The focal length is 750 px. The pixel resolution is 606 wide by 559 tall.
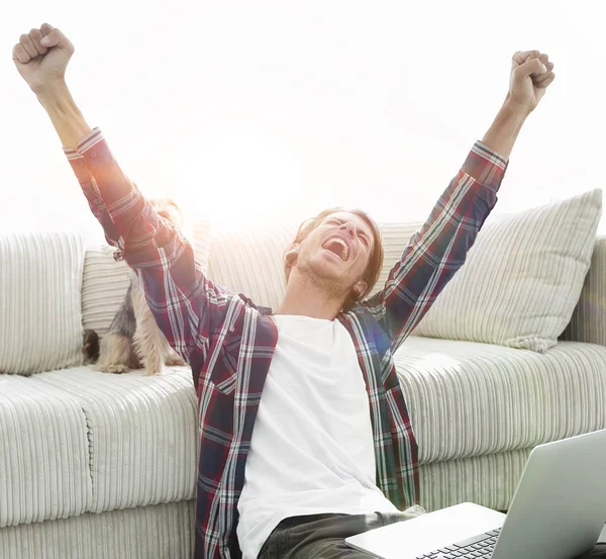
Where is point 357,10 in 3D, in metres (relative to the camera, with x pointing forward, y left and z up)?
(2.99, -0.21, 1.07)

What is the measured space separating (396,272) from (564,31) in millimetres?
2080

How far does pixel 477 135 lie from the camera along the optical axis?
317 centimetres

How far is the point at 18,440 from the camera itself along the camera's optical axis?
1412 millimetres

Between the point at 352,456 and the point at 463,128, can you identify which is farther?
the point at 463,128

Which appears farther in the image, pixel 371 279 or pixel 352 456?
pixel 371 279

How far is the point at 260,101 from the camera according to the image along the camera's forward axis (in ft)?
9.31

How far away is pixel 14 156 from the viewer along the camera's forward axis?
2432 mm

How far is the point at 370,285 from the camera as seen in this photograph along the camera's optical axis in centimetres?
168

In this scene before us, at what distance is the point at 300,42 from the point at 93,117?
2.87 ft

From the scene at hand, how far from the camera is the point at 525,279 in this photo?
2100 mm

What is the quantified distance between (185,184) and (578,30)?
1819mm

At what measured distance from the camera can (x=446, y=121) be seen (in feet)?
10.3

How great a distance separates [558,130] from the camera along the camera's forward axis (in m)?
3.24

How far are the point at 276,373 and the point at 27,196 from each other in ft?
4.60

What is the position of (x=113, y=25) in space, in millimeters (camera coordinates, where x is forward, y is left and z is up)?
(2551, 643, 860)

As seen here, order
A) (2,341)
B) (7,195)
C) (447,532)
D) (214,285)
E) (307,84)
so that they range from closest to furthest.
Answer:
(447,532), (214,285), (2,341), (7,195), (307,84)

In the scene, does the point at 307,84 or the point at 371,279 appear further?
the point at 307,84

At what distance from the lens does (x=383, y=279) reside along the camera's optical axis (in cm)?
235

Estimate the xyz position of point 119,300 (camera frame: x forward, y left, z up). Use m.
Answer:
(2.10, 0.51, -0.06)

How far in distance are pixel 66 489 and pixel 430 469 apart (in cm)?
88

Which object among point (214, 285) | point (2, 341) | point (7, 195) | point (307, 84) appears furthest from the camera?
point (307, 84)

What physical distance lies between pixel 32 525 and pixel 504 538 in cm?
96
